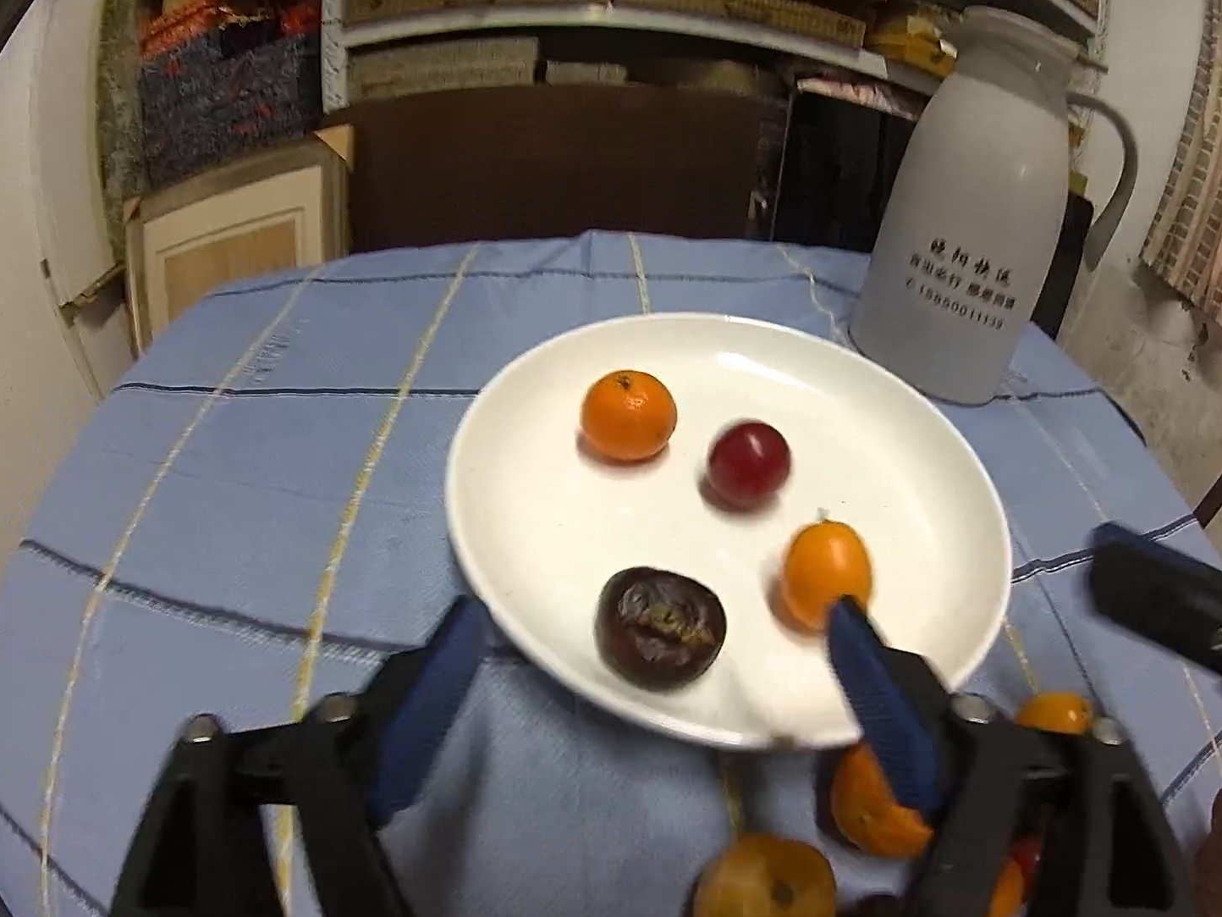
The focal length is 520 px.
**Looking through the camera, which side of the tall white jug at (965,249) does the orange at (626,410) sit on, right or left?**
left

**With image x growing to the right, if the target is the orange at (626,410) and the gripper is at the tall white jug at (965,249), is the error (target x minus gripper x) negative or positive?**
negative

